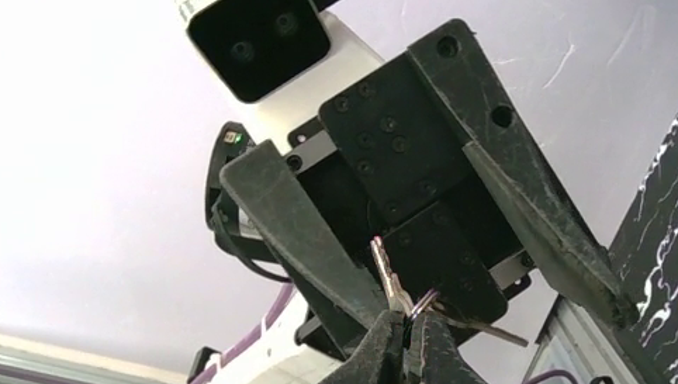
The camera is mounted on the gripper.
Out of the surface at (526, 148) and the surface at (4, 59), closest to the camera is the surface at (526, 148).
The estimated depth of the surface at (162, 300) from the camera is 31.9 inches.
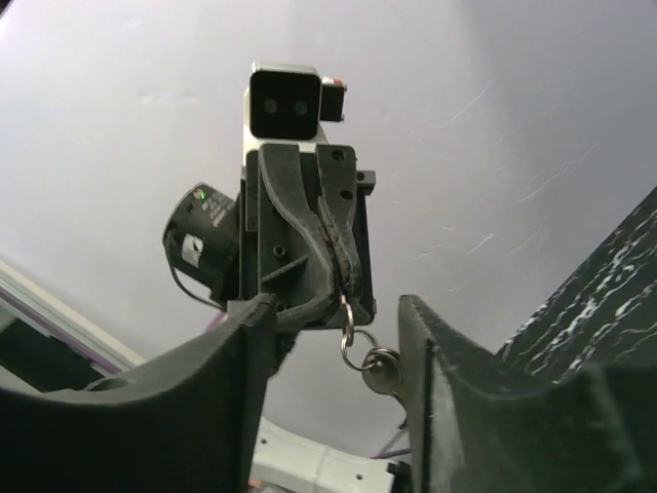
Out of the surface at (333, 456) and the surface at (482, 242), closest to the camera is the surface at (333, 456).
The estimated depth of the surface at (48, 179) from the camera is 29.3 inches.
